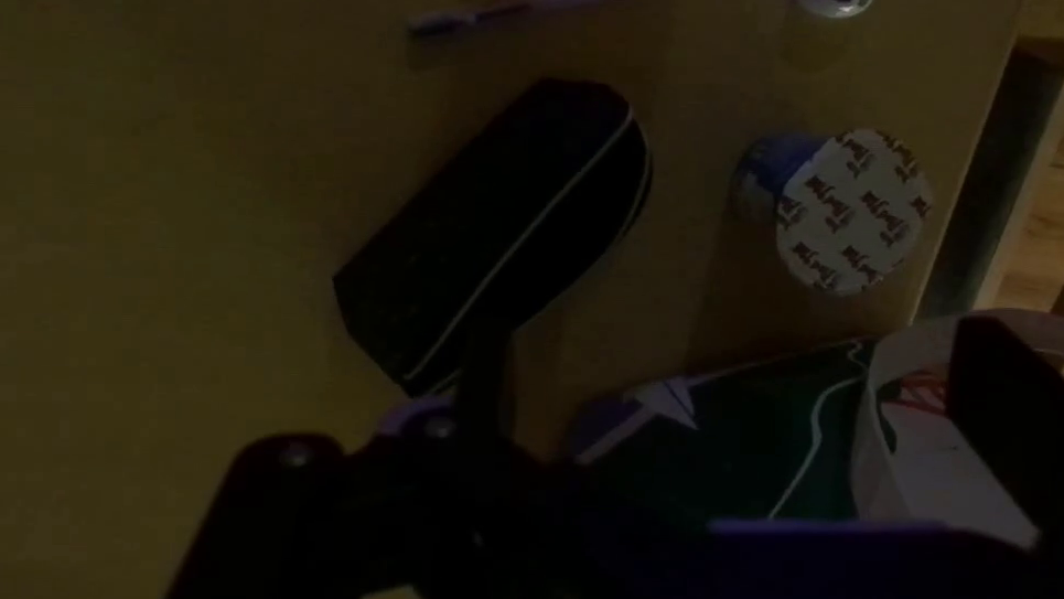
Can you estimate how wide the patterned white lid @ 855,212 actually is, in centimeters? Looks like 9.4 cm.
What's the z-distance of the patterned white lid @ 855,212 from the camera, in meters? The camera is 0.459 m from the patterned white lid @ 855,212.
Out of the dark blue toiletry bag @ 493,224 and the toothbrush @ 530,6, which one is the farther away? The toothbrush is deeper.
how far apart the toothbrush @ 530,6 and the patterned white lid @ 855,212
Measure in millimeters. Looks like 218 mm.
